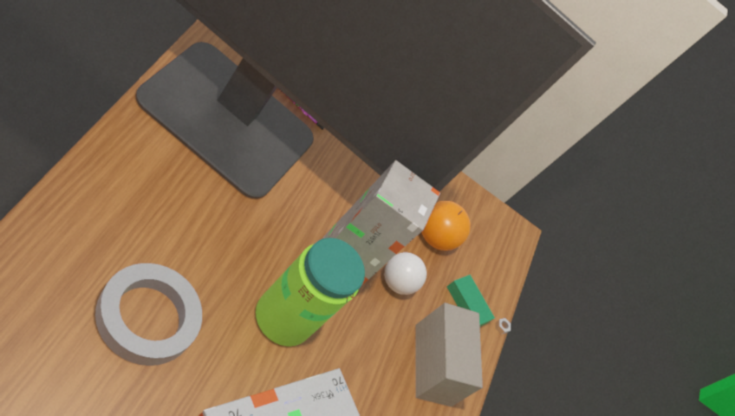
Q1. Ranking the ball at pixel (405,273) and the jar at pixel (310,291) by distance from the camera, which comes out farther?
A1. The ball.

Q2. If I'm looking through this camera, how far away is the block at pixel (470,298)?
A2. 48.6 in.

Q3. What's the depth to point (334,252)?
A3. 38.8 in.

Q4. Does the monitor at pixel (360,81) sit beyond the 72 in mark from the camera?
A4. No.

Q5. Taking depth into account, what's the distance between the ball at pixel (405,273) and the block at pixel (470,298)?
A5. 5.0 in.

